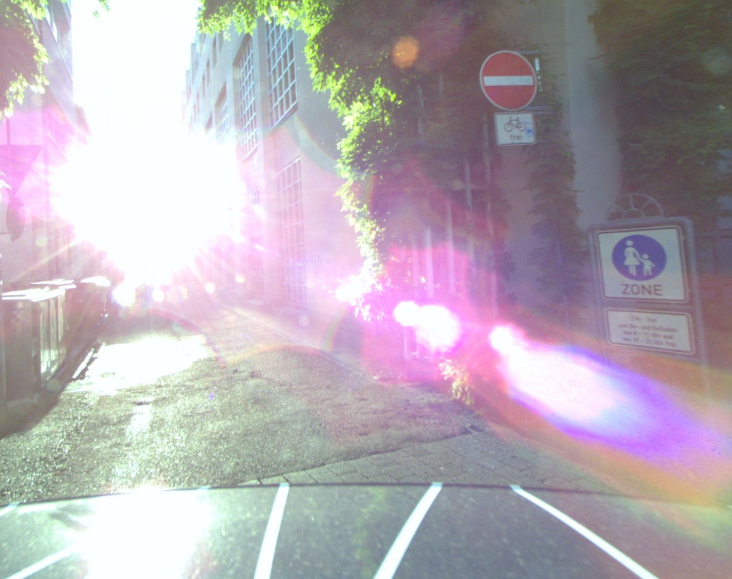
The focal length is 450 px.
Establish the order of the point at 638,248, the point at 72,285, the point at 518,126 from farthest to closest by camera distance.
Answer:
the point at 72,285 → the point at 518,126 → the point at 638,248

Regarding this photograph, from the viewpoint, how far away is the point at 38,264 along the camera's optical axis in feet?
29.3

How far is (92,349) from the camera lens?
9522 mm

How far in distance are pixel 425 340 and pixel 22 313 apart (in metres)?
4.74

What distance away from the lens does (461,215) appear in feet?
19.5

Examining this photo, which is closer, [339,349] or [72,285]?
[339,349]

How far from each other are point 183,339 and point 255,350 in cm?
285

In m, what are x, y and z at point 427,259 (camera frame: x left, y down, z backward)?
(-0.63, -0.34, -5.10)

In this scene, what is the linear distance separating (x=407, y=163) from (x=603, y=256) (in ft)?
6.50

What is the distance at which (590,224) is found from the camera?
4.67 meters

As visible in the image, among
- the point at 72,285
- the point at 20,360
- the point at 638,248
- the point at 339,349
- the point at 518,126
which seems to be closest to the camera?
the point at 638,248

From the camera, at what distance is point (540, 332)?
515 centimetres

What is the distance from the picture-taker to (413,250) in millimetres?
5275

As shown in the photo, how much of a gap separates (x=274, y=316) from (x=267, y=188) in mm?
4383

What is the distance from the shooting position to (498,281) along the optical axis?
17.9 feet

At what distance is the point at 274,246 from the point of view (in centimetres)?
1478

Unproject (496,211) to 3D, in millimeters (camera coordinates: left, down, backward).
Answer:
(-1438, -907, -5492)

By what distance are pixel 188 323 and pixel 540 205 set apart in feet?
36.7

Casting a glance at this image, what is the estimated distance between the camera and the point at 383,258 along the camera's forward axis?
5.19 metres

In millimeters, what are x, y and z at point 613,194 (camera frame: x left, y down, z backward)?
(-2430, -978, -5041)

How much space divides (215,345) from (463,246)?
625cm

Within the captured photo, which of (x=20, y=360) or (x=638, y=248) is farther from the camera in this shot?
(x=20, y=360)
